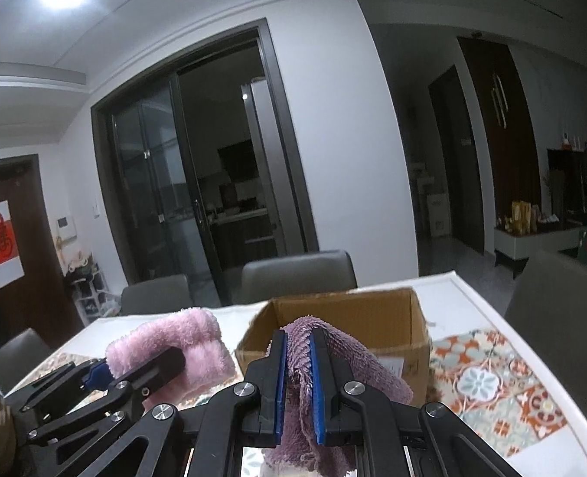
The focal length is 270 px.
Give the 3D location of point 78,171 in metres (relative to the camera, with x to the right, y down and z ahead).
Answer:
(-1.835, -0.639, 1.699)

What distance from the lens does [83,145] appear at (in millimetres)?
1635

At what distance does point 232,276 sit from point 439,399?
3387 mm

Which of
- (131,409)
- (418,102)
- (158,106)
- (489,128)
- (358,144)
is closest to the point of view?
(131,409)

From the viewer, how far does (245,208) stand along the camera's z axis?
386.6 cm

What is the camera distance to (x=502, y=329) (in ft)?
1.255

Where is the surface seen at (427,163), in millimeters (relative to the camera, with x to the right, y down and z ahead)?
(1841, -1080, 3295)

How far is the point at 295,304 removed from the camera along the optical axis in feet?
1.379

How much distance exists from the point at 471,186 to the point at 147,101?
322.3cm

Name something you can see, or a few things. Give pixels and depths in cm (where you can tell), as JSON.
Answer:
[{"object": "mauve towel", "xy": [370, 368]}, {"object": "counter", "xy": [556, 462]}, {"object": "open cardboard box", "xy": [379, 314], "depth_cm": 38.5}]

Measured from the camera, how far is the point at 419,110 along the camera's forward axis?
3.109m

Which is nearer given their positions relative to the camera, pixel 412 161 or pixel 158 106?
pixel 158 106

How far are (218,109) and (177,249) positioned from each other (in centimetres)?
247.1

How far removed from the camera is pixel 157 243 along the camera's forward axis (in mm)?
1875

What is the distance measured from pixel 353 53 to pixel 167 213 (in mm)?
1635

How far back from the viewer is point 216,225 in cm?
370.0

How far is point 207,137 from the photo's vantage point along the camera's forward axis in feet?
11.595

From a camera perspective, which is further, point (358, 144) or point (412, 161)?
point (412, 161)
